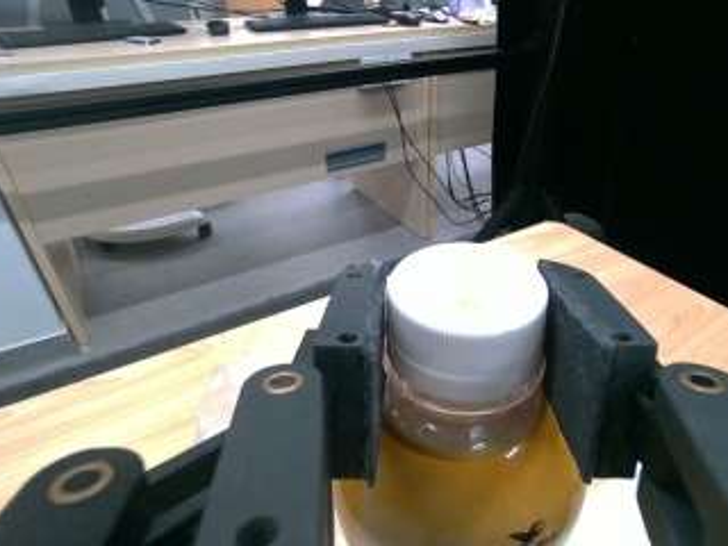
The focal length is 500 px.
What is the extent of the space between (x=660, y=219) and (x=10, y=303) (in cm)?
177.6

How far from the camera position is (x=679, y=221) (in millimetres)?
1314

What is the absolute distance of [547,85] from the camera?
134.7 centimetres

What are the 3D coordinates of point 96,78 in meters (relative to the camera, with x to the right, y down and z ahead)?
(-0.588, -0.432, 1.148)

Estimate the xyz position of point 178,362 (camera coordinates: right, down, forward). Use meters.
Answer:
(-0.178, 0.087, 0.495)

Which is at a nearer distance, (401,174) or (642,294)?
(642,294)

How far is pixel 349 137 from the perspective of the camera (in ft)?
5.12

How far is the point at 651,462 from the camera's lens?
67 millimetres

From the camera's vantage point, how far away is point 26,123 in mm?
900

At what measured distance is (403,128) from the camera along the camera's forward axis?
1.63m

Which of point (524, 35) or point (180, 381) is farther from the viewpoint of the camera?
point (524, 35)

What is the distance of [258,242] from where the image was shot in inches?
75.93

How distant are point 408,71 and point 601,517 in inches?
43.66

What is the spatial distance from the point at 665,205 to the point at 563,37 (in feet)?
1.83

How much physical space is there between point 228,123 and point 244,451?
4.706 ft

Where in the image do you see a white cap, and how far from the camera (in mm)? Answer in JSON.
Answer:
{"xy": [465, 305], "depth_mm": 88}

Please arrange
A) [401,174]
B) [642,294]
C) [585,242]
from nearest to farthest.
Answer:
1. [642,294]
2. [585,242]
3. [401,174]

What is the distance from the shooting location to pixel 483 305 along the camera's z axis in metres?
0.09
